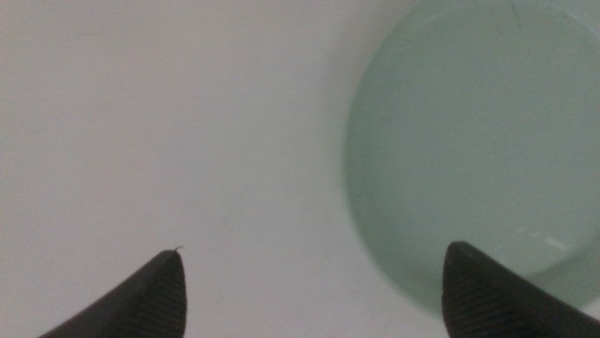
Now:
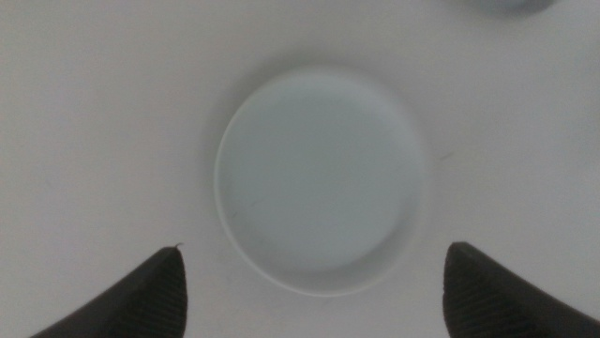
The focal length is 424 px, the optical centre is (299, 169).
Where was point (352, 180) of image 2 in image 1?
[548, 176]
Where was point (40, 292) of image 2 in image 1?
[51, 197]
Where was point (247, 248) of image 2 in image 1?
[358, 228]
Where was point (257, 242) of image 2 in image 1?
[375, 224]
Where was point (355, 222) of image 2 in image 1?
[526, 241]
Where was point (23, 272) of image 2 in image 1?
[32, 161]
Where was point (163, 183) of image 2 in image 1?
[267, 90]
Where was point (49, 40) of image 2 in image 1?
out of view
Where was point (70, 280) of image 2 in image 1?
[97, 193]
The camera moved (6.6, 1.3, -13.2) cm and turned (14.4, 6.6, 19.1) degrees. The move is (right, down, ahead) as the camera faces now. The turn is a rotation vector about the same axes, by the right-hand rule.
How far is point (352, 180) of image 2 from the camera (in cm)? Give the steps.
Match in image 1: (548, 176)
Lens distortion: small
With the camera's turn undone = (548, 176) rotated by (-14.4, -6.6, -19.1) degrees = (496, 208)
Parallax in x = 496 - 352 = 144 px
Pixels from centre = 496 - 299 = 197 px
Depth = (focal length * move right - pixels from centre * move ahead) / parallax = (424 * 6.6 - 197 * (-13.2)) / 144 = (2798.4 - (-2600.4)) / 144 = 5398.8 / 144 = 37.5 cm
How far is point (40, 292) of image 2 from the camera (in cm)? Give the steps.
Match in image 1: (51, 197)
Lens distortion: small
With the camera's turn undone = (51, 197) rotated by (-14.4, -6.6, -19.1) degrees = (4, 418)
Parallax in y = 418 - 292 = 126 px
Pixels from centre = 418 - 169 = 249 px
Depth = (focal length * move down - pixels from centre * move ahead) / parallax = (424 * 1.3 - 249 * (-13.2)) / 126 = (551.2 - (-3286.8)) / 126 = 3838 / 126 = 30.5 cm
